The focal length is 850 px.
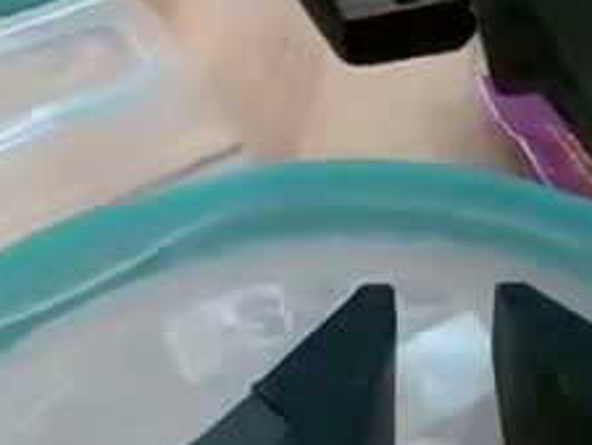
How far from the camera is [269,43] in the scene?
27.9cm

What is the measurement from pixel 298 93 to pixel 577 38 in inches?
5.22

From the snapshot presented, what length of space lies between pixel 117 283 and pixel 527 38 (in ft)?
0.351

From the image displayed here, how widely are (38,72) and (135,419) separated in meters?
0.142

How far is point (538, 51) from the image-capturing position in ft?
0.478

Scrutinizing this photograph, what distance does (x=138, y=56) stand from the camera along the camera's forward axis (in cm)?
28.3

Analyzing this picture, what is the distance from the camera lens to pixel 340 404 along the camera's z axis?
0.237 ft

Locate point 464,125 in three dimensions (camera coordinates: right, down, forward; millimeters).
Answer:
(50, -29, 246)

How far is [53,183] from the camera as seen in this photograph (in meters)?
0.250

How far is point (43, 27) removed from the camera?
0.299 metres

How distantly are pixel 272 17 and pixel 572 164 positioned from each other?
120 millimetres

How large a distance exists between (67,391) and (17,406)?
0.42 inches

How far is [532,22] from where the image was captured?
141 mm

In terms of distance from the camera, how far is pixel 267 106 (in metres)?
0.261

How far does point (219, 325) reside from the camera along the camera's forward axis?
193mm

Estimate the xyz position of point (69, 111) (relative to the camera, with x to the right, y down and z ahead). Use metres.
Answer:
(-0.069, -0.034, 0.269)

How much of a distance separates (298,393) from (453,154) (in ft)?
0.569

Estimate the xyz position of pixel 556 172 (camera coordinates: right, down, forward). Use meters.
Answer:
(0.068, -0.013, 0.217)
